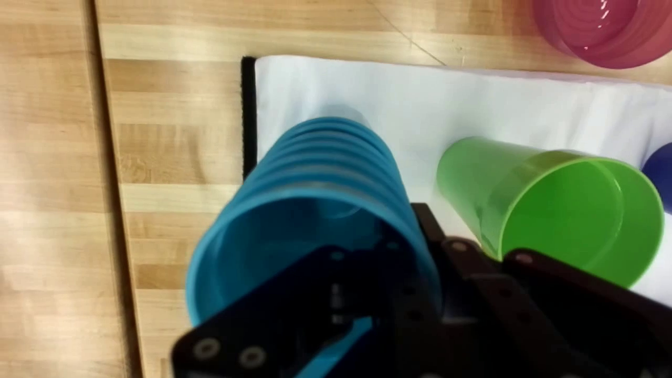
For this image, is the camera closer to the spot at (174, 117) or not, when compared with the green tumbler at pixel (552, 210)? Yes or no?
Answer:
No
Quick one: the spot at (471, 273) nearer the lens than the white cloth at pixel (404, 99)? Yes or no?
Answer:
Yes
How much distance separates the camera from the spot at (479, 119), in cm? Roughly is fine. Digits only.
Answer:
34
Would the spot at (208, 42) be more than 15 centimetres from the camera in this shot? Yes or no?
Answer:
Yes
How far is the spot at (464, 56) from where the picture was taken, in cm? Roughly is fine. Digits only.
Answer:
33
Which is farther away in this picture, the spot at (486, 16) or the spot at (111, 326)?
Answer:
spot at (111, 326)
